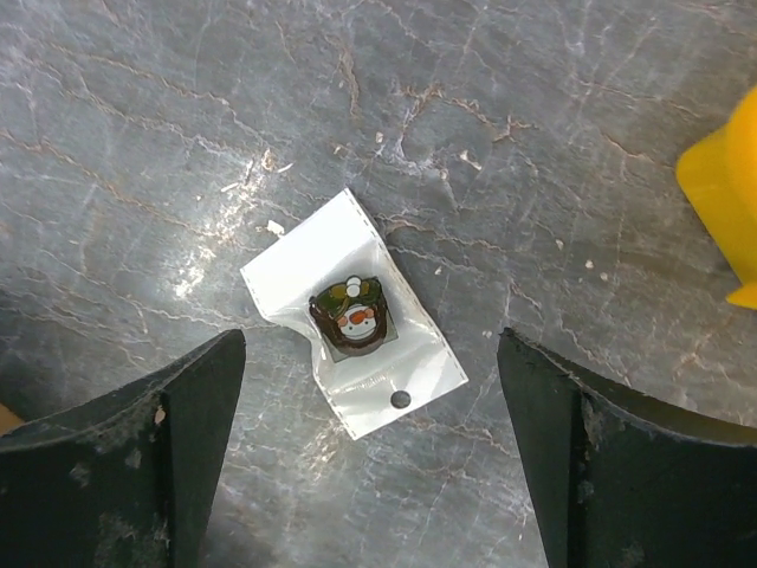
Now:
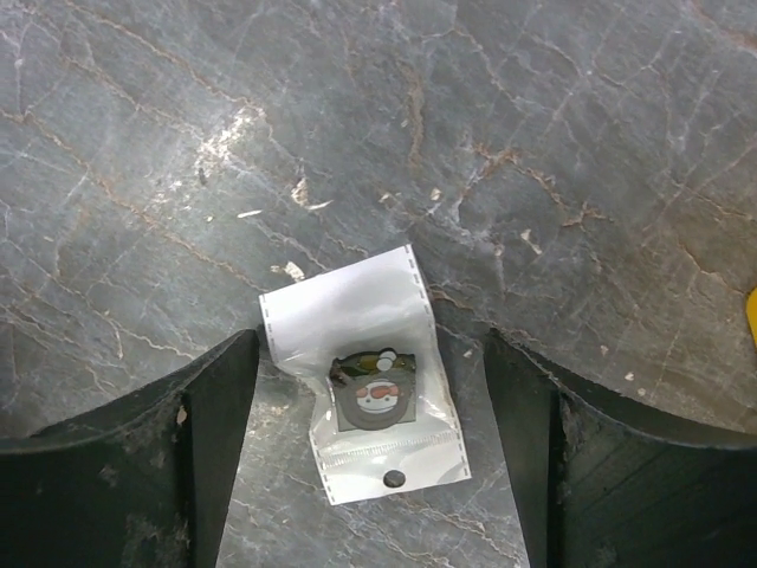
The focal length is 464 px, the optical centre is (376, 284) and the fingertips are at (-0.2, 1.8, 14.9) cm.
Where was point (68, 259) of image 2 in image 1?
[91, 256]
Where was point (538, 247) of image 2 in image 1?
[478, 164]
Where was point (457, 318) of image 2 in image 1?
[421, 241]
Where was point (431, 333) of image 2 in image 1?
[385, 255]
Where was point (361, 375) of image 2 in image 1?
[337, 306]
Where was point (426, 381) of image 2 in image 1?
[399, 298]
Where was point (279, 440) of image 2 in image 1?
[291, 382]
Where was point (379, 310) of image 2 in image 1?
[337, 248]
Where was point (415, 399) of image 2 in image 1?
[391, 316]
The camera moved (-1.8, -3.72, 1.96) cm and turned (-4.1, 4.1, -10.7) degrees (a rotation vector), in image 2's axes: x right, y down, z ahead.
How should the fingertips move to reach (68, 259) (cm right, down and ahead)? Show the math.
Match in image 1: (91, 256)
Lens distortion: small
Without the rotation = (91, 256) rotated by (4.1, -4.1, 10.7) degrees = (54, 161)
Disparity in y = 161 - 259 = -98 px
Pixels from centre = 161 - 284 = -123 px
Depth = (focal length * move down - pixels from centre * move ahead) / disparity = (464 * (-3.72) - (-123) * 1.96) / (-98) = (-1726.08 - (-241.08)) / (-98) = -1485 / (-98) = 15.2 cm
Right of the camera = (x - centre x) * depth / focal length = (68 - 376) * 15.2 / 464 = -10.1 cm
Down from the camera = (y - centre y) * depth / focal length = (259 - 284) * 15.2 / 464 = -0.8 cm
Offset = (right, down, depth) - fingertips = (-10.1, -0.8, 15.2) - (-0.2, 1.8, 14.9) = (-9.9, -2.6, 0.3) cm
Is that point where the fingertips would close? no
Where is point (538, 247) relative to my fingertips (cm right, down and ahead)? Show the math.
Match in image 1: (478, 164)
Lens distortion: small
Without the rotation = (478, 164) rotated by (4.1, -4.1, 10.7) degrees = (469, 148)
Disparity in y = 148 - 247 = -99 px
Pixels from centre = 148 - 284 = -136 px
Depth = (focal length * move down - pixels from centre * move ahead) / disparity = (464 * (-3.72) - (-136) * 1.96) / (-99) = (-1726.08 - (-266.56)) / (-99) = -1459.52 / (-99) = 14.7 cm
Right of the camera = (x - centre x) * depth / focal length = (538 - 376) * 14.7 / 464 = 5.1 cm
Down from the camera = (y - centre y) * depth / focal length = (247 - 284) * 14.7 / 464 = -1.2 cm
Offset = (right, down, depth) - fingertips = (5.1, -1.2, 14.7) - (-0.2, 1.8, 14.9) = (5.3, -3.0, -0.2) cm
Is that point where the fingertips would close? no
